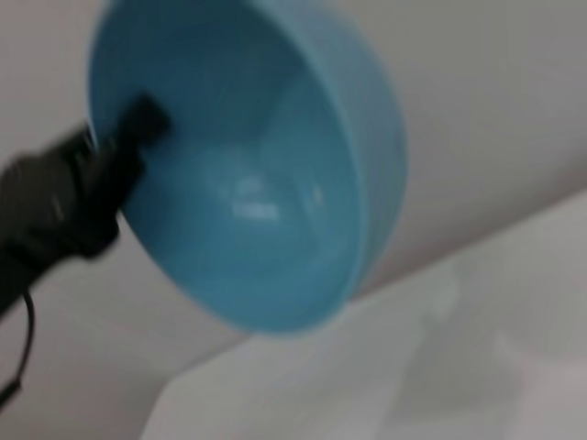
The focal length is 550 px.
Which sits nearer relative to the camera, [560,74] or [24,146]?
[560,74]

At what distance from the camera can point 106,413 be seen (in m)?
0.921

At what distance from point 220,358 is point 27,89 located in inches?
15.88

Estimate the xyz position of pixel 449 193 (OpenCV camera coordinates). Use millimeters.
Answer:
(116, -21, 430)

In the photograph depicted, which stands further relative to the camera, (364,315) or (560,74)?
(364,315)

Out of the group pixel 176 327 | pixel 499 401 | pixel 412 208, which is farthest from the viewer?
pixel 176 327

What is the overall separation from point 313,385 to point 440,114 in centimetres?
26.1

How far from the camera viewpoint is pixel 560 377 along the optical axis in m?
0.296

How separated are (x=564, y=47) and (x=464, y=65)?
5.5 cm

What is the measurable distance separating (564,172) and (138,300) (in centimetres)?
48.2

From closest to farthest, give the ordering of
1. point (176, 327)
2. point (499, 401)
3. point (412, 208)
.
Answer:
1. point (499, 401)
2. point (412, 208)
3. point (176, 327)

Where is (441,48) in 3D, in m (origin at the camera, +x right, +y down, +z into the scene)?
(0.086, -0.105, 0.338)

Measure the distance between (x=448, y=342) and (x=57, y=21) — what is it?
35.8 cm

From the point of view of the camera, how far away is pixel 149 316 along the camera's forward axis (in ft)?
2.244

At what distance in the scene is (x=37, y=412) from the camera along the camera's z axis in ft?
3.258

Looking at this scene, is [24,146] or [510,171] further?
[24,146]

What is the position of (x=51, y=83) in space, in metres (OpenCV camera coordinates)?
(-0.199, -0.111, 0.451)

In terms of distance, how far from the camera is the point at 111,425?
3.128 ft

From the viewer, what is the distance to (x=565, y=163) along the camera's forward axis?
0.381 meters

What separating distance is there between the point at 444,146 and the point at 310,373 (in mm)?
242

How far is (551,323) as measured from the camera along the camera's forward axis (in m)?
0.324

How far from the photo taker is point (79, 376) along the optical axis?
0.835 meters

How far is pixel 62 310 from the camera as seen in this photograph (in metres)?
0.711
